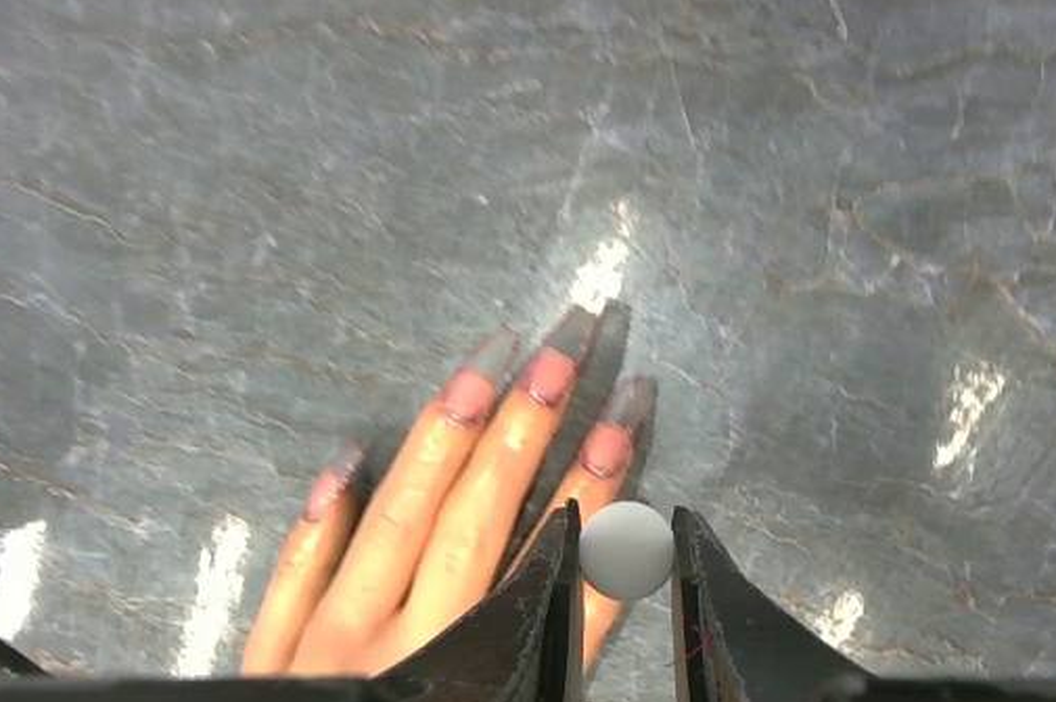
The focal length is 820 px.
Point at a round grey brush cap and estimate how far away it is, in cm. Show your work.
Position in the image: (630, 537)
Edges: (627, 502), (627, 600)
Size in pixels = 600 − 502 = 98 px
True size ≈ 1.7 cm
Distance = focal length × true size / size in pixels = 820 × 1.7 / 98 = 14.2 cm
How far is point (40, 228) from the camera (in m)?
0.24
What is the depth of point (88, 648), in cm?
27.5
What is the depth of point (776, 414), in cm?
19.2
